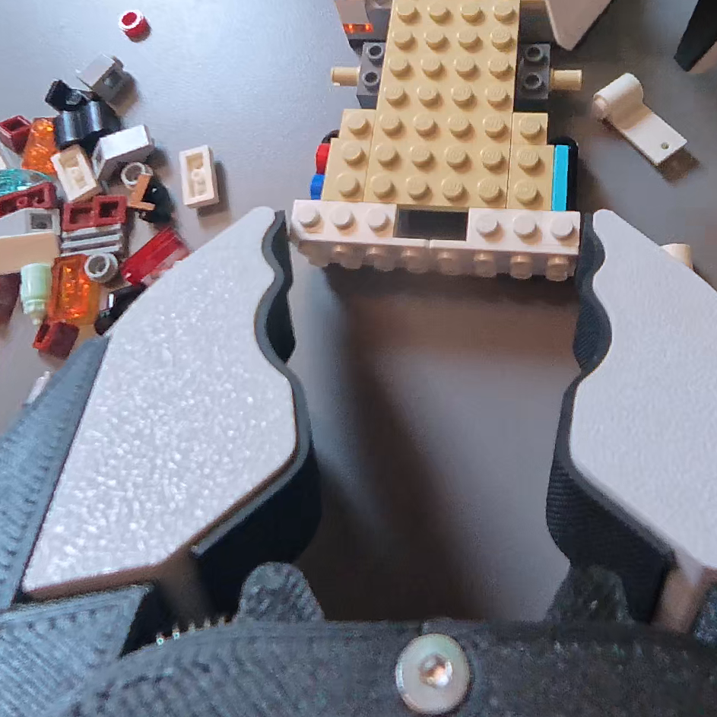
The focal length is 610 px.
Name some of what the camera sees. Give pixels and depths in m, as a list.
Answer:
- brick model (450, 31): 0.137 m

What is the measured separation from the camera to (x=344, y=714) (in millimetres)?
53

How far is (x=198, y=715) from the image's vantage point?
0.180 ft

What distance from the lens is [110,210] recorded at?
172mm

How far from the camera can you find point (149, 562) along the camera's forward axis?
0.069 meters

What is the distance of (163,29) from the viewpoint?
7.10 inches

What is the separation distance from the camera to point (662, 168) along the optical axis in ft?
0.454

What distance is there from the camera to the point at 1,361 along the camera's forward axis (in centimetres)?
17.2
